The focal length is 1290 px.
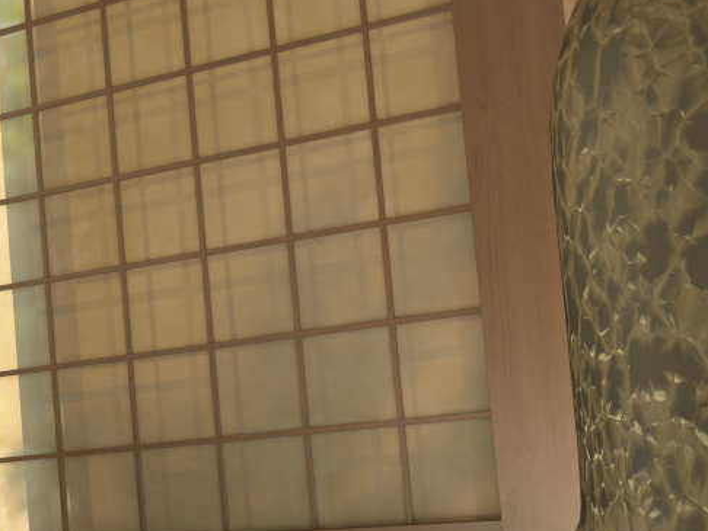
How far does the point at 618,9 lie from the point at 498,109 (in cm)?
291

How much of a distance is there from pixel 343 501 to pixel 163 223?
906mm

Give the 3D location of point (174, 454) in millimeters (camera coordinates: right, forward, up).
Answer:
(-482, 3421, -508)

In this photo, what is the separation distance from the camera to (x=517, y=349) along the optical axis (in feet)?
9.87

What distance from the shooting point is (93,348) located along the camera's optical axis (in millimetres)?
3549

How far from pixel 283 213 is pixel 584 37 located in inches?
125

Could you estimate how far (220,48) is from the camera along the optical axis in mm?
3493

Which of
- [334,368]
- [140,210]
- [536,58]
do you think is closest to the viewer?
[536,58]

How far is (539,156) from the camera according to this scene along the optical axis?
3.04 meters

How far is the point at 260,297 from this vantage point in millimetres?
3373

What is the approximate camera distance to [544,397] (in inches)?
117

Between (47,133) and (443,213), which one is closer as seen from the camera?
(443,213)

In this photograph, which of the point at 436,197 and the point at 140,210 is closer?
the point at 436,197

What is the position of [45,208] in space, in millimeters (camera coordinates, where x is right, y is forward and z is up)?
(-880, 3656, 165)

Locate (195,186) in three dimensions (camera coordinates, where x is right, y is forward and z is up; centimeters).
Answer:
(-42, 347, 21)

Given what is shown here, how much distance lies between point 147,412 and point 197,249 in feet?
1.52

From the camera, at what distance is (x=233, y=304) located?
3.40m

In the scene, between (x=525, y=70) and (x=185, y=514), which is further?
(x=185, y=514)

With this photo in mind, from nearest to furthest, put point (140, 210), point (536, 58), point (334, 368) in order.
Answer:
point (536, 58) < point (334, 368) < point (140, 210)

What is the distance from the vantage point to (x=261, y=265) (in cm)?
338

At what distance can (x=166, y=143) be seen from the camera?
3526mm

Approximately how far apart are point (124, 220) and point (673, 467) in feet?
11.3

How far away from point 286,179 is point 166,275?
43cm
